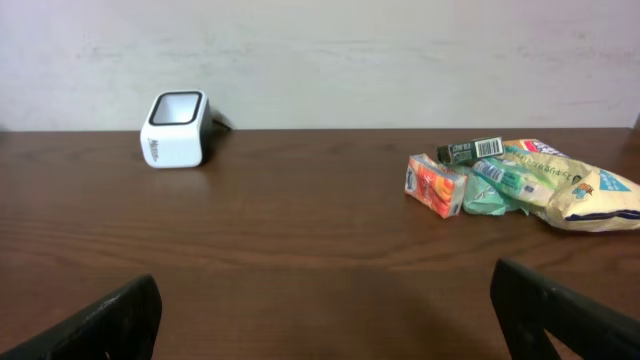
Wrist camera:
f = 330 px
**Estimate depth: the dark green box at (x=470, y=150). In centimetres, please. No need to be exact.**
About 39 cm

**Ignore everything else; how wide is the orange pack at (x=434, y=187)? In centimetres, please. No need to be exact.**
About 5 cm

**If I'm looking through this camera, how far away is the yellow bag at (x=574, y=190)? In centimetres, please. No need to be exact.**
About 32 cm

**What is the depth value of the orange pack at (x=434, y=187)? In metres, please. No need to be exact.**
About 0.37 m

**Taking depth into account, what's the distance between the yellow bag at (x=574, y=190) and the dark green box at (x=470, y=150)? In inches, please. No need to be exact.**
About 4 in

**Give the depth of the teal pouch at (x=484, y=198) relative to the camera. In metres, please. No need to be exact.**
About 0.37 m

